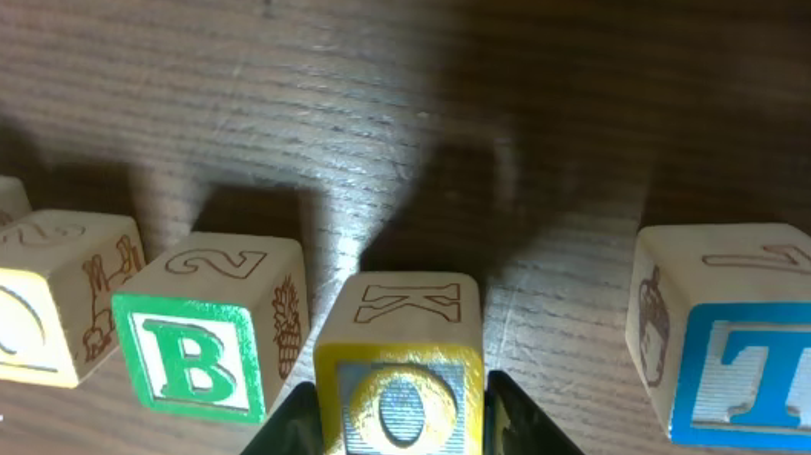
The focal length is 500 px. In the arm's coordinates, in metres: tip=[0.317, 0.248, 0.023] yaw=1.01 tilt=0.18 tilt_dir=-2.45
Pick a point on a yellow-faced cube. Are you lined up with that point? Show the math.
Yellow-faced cube: pixel (400, 342)
Where the gripper would land: (389, 422)
Offset right in the image ≈ 0.002 m
Offset up in the image ≈ 0.019 m
Image right, in the arm's axes = (cos(yaw), sin(yaw)) = (cos(1.01), sin(1.01)) = (0.532, 0.847)
Image up, in the arm's axes = (-sin(yaw), cos(yaw)) = (-0.847, 0.532)
Move = offset right · image right + offset up · image up = 0.002 · (0.532, 0.847) + 0.019 · (-0.847, 0.532) = (-0.015, 0.012) m
Target = tip + move = (0.317, 0.248) + (-0.015, 0.012) = (0.302, 0.260) m
Distance to move = √((-0.015)² + 0.012²) = 0.019 m
Lined up (within 0.02 m)? 0.019 < 0.02, so yes
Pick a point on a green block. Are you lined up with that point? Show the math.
Green block: pixel (186, 336)
Where the gripper would land: (389, 422)
Offset right in the image ≈ -0.042 m
Offset up in the image ≈ 0.014 m
Image right, in the arm's axes = (cos(yaw), sin(yaw)) = (cos(1.01), sin(1.01)) = (0.532, 0.847)
Image up, in the arm's axes = (-sin(yaw), cos(yaw)) = (-0.847, 0.532)
Move = offset right · image right + offset up · image up = -0.042 · (0.532, 0.847) + 0.014 · (-0.847, 0.532) = (-0.034, -0.028) m
Target = tip + move = (0.317, 0.248) + (-0.034, -0.028) = (0.283, 0.220) m
Distance to move = √((-0.034)² + (-0.028)²) = 0.044 m
Lined up (within 0.02 m)? 0.044 ≥ 0.02, so no
